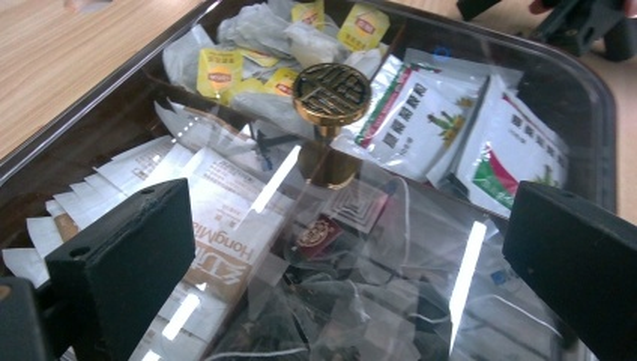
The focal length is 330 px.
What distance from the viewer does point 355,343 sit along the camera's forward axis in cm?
11.8

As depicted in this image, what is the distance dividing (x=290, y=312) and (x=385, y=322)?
0.037 metres

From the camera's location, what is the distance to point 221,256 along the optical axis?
0.515ft

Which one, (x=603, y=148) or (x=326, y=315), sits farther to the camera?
(x=603, y=148)

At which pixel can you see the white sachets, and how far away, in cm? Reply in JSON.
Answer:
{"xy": [421, 113], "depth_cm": 18.0}

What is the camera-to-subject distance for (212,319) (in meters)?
0.148

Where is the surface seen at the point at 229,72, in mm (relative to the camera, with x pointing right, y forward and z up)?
(-58, 211, 70)

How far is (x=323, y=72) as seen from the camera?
139mm

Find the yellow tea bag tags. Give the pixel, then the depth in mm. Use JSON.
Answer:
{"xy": [218, 72], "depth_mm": 210}

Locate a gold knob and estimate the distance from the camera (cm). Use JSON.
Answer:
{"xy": [331, 91], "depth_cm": 13.3}

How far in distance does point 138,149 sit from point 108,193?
0.113 ft

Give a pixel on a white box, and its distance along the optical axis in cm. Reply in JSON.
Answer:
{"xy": [227, 226], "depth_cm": 16.3}

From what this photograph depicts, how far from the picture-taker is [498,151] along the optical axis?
16.2 centimetres

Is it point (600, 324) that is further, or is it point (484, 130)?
point (484, 130)

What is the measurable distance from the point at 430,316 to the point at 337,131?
0.313 feet

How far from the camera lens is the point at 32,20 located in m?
0.313

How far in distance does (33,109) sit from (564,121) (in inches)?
14.70

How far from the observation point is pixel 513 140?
6.60 inches

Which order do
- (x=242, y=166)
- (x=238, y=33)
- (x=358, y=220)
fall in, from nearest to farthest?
(x=358, y=220)
(x=242, y=166)
(x=238, y=33)

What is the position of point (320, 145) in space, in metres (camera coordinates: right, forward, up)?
(0.001, 0.167, 0.018)

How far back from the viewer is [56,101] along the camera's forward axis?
0.839 feet
